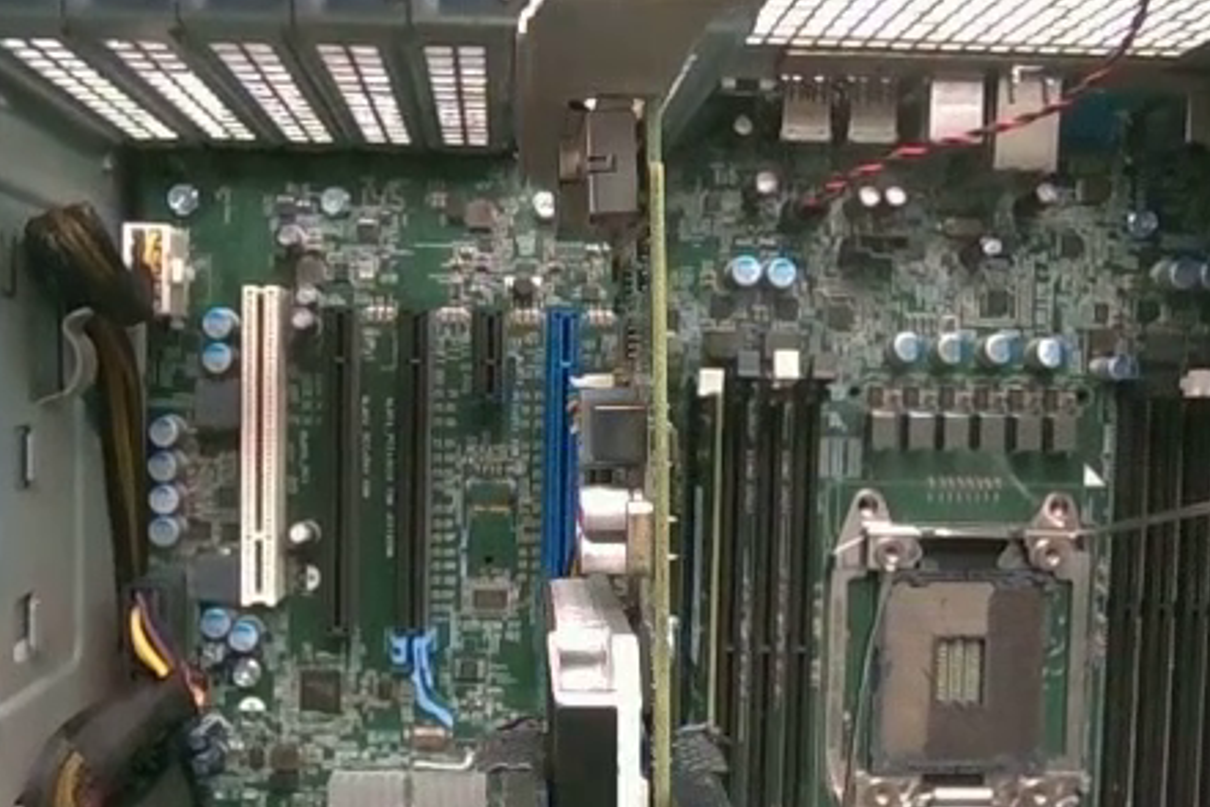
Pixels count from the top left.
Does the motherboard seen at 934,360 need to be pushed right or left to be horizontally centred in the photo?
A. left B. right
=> A
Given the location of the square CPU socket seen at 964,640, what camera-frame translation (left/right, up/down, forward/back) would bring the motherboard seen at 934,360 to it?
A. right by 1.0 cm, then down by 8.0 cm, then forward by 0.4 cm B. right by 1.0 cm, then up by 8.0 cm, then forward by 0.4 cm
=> A
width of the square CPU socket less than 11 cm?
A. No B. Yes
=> B
